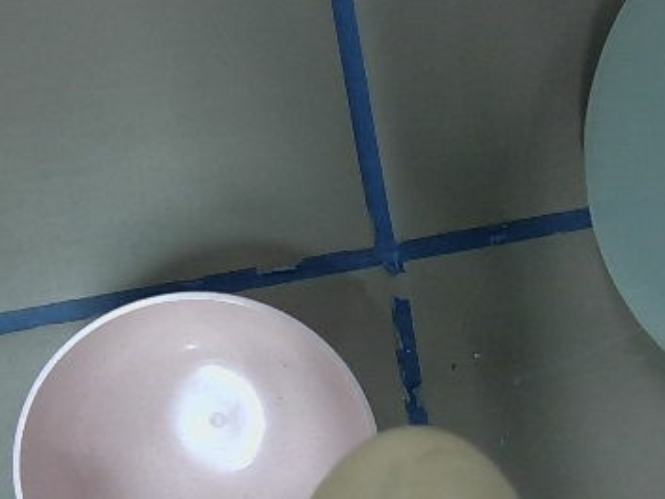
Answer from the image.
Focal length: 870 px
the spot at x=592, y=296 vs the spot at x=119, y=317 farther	the spot at x=592, y=296
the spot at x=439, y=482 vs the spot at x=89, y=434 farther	the spot at x=89, y=434
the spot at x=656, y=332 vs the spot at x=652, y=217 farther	the spot at x=656, y=332
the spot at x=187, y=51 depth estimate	395 mm
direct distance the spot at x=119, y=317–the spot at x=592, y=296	219 mm
